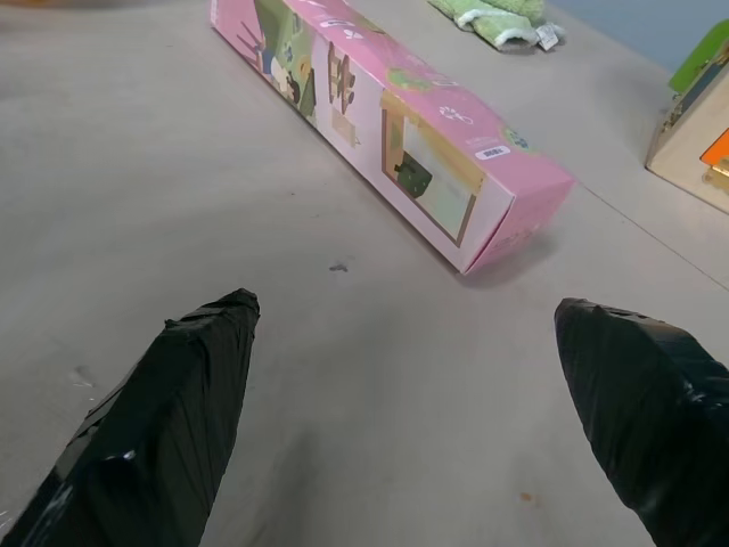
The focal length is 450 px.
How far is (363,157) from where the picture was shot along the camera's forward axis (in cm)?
24.1

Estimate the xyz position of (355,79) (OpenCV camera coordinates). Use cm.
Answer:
(-0.3, -9.8, 22.8)

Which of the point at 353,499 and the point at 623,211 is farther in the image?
the point at 623,211

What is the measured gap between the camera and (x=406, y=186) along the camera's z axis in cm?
22.4

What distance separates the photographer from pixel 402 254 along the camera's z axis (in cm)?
21.7

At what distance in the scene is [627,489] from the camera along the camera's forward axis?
73 millimetres

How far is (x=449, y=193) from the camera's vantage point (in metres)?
0.205

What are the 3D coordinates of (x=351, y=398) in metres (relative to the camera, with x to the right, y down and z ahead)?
(-0.004, 0.044, 0.159)

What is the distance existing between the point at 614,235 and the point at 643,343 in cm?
23.5

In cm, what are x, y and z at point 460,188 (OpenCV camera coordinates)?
(4.3, -3.7, 20.0)

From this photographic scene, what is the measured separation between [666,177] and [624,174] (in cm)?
4.3

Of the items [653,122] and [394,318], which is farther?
[653,122]

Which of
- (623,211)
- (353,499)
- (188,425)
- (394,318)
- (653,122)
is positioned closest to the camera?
(188,425)

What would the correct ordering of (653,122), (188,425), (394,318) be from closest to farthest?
(188,425), (394,318), (653,122)

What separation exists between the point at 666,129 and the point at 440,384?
0.329 metres

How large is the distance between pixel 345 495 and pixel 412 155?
0.149m

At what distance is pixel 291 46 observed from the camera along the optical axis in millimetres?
258

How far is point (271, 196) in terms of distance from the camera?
8.73 inches

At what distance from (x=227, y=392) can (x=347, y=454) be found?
0.077 meters

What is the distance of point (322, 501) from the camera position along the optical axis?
13.4cm

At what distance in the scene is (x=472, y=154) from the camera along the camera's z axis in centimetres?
19.4

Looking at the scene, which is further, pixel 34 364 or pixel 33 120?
pixel 33 120

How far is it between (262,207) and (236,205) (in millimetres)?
12
